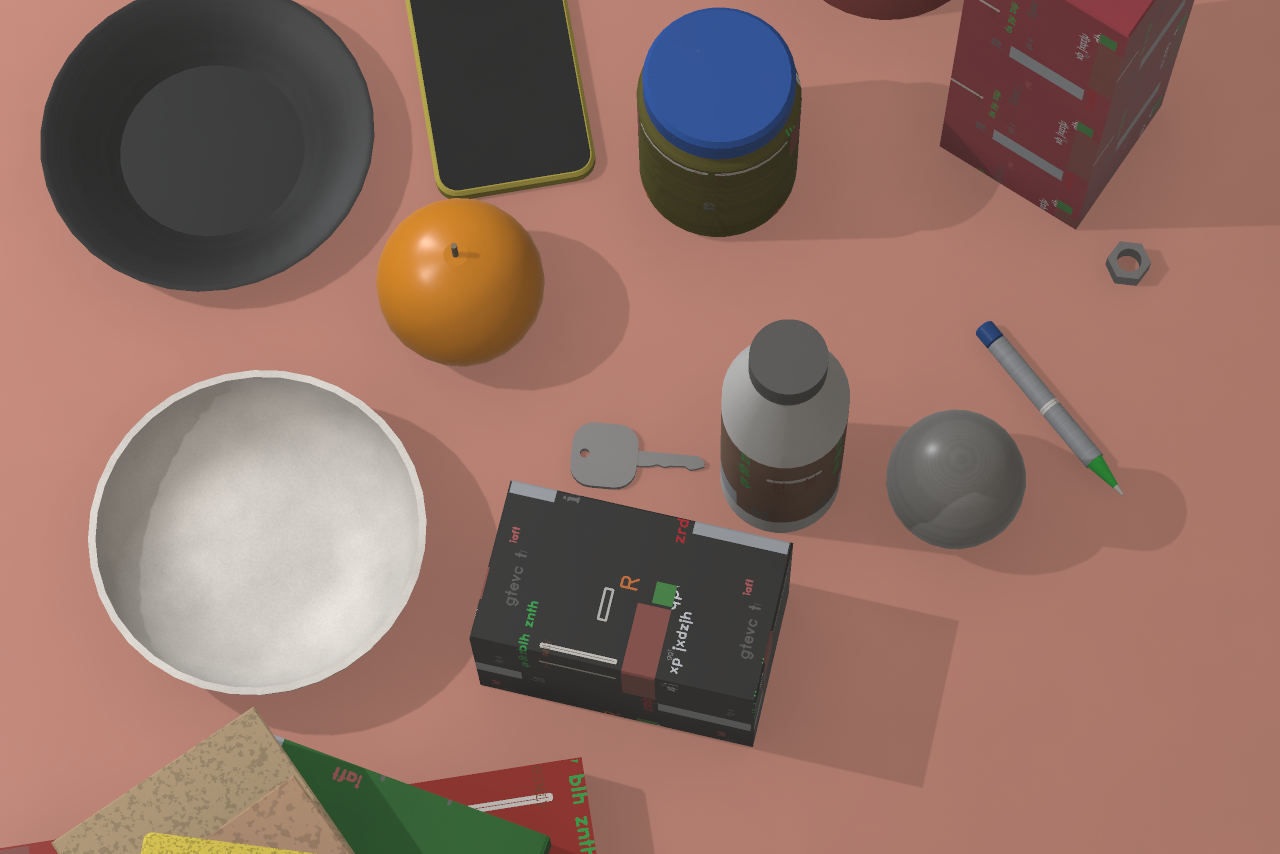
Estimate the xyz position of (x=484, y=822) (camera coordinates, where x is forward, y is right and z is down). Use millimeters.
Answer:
(1377, -60, 154)

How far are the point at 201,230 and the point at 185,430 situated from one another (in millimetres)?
97

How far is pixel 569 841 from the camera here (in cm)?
139.3

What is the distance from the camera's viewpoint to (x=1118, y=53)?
133.2cm

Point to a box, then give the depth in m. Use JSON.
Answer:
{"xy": [631, 612], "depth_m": 1.375}

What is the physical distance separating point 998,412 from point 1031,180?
0.099 metres

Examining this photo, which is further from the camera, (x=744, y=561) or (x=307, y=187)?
(x=307, y=187)

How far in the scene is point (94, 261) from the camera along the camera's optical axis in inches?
59.26

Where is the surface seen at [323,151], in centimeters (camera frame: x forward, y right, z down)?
(150.9, -13.5, -11.7)

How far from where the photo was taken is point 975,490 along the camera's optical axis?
1411 millimetres

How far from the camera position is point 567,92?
151.7 centimetres

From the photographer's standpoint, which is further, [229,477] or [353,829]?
[229,477]

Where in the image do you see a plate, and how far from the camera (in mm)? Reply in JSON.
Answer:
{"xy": [207, 140], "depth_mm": 1517}

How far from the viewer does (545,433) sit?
1.478 metres

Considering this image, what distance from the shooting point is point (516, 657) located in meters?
1.385

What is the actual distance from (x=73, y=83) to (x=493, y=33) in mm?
181

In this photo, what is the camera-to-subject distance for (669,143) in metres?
1.430
